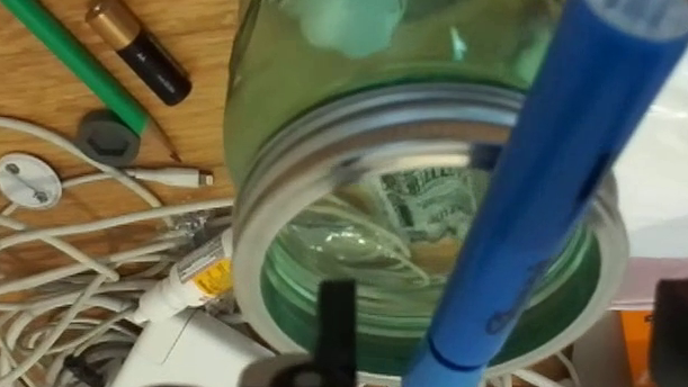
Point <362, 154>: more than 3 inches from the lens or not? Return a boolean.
True
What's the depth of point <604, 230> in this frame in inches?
6.5 inches.
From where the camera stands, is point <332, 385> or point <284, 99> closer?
Point <332, 385>.
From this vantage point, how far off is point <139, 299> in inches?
16.1 inches.
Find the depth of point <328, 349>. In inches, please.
5.2 inches.
